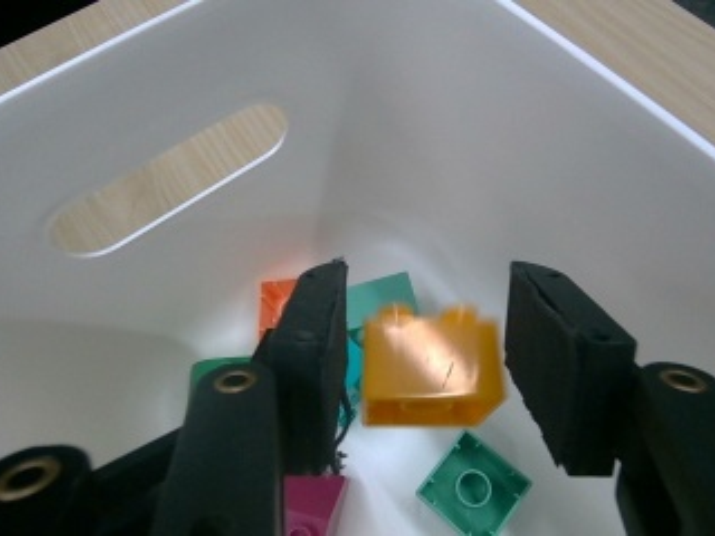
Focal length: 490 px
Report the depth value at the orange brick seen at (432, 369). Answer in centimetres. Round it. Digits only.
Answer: 9
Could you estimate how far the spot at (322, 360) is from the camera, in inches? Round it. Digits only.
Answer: 3
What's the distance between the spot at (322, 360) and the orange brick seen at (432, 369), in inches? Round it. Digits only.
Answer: 1
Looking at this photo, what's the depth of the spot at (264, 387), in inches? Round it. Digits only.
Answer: 3
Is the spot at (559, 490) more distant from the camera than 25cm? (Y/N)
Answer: N
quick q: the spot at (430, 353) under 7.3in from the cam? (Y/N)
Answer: Y
